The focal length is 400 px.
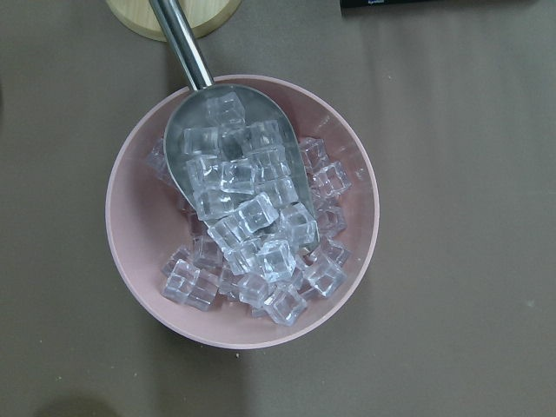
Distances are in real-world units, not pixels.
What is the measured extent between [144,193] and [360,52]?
0.246 meters

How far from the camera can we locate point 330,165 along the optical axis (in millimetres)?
335

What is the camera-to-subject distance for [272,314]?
12.18 inches

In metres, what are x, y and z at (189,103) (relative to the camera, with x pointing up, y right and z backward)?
(0.073, -0.063, -0.285)

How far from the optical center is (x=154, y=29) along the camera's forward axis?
39.0 cm

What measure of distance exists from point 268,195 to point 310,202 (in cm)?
3.2

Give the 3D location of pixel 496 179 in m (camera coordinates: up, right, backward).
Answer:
(0.027, 0.209, -0.386)

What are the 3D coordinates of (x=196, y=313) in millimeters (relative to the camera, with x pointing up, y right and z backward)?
(-84, -66, -320)

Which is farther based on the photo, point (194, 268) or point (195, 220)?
point (195, 220)

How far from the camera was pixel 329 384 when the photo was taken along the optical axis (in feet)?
1.236

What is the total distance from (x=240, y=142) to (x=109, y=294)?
204 mm

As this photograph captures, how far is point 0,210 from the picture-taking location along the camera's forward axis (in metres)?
0.393

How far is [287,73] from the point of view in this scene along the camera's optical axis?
396mm

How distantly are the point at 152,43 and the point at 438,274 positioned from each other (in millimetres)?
359

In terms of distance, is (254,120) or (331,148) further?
(331,148)

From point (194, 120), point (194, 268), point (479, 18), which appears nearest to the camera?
point (194, 120)

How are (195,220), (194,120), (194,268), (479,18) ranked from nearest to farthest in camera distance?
(194,120)
(194,268)
(195,220)
(479,18)

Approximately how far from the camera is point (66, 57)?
402 mm

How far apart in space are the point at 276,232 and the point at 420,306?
6.83 inches

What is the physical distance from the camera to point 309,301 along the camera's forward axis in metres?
0.310

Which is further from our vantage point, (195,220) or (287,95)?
(195,220)

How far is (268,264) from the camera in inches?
11.45

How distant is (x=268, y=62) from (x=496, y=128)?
0.230m
